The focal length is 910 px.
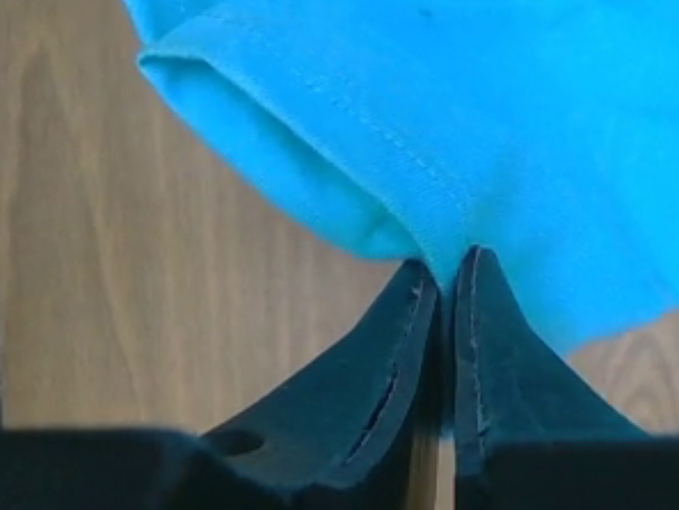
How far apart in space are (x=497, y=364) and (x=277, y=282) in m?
0.172

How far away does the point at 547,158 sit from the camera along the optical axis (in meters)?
0.231

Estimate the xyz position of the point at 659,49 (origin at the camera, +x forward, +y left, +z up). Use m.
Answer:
(0.220, -0.082, 0.053)

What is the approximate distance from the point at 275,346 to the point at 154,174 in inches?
2.34

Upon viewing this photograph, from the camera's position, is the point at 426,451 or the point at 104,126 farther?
the point at 104,126

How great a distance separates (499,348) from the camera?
10.1 centimetres

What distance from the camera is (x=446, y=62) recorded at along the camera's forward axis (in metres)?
0.228

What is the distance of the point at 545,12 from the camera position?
0.733 ft

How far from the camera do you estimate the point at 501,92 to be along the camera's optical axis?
0.751ft

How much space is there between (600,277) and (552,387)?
152 mm

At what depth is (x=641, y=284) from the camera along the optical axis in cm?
23.5

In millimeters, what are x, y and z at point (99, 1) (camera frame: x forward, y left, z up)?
(253, 65, 70)

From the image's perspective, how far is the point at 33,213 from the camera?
274mm

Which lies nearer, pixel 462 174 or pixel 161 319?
pixel 462 174

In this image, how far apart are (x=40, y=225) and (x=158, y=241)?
1.37 inches

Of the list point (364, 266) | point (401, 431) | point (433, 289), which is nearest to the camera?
point (401, 431)

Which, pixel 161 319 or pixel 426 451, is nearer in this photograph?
pixel 426 451

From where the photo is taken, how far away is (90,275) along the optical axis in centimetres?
27.5

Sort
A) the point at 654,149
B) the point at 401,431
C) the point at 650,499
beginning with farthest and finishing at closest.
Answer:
the point at 654,149 > the point at 401,431 > the point at 650,499

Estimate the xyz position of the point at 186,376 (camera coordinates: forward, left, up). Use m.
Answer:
(0.278, 0.043, -0.034)

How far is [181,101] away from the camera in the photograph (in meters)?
0.148

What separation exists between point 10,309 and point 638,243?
182 mm
